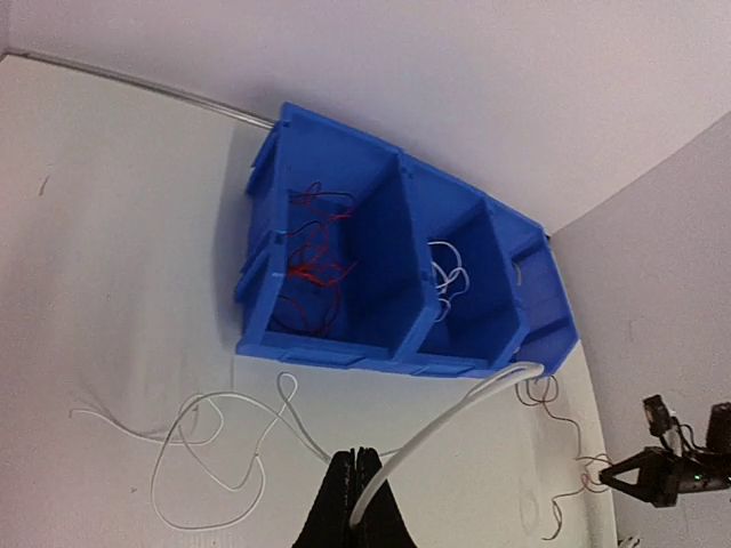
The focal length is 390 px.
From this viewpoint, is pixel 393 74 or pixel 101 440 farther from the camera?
pixel 393 74

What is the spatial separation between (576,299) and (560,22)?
2.030 ft

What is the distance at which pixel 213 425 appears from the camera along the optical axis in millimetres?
297

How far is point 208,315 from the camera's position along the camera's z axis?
13.48 inches

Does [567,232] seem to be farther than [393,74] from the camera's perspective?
Yes

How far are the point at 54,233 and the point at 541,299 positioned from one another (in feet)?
2.084

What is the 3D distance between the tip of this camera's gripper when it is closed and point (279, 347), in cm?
22.3

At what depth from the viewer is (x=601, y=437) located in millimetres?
627

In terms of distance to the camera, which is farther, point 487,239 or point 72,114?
point 487,239

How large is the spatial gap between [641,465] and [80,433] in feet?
2.011

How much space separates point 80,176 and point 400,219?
1.112ft

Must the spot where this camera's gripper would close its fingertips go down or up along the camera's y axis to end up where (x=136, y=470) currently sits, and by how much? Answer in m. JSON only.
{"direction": "down", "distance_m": 0.106}

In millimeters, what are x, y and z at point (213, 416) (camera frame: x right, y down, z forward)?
(-120, 126, 300)

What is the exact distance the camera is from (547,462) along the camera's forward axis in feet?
1.656

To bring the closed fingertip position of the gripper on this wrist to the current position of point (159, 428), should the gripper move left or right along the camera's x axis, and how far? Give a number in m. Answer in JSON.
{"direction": "left", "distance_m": 0.158}

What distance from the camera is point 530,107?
554mm

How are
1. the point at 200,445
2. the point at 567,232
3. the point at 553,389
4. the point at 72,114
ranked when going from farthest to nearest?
the point at 567,232 → the point at 553,389 → the point at 72,114 → the point at 200,445

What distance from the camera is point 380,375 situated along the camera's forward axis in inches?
16.48

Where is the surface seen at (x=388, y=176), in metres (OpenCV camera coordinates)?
(0.039, -0.104, 0.437)

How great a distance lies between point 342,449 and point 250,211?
271 mm

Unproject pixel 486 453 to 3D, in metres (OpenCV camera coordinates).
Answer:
(0.170, 0.241, 0.446)

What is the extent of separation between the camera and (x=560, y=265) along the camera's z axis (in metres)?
0.866

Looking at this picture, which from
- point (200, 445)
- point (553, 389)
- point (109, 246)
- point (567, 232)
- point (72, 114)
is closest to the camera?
point (200, 445)

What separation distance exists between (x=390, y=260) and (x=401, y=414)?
170mm

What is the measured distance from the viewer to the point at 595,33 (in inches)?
16.67

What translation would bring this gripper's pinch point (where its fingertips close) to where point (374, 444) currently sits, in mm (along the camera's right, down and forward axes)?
(20, 129, 278)

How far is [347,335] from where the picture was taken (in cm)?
41.6
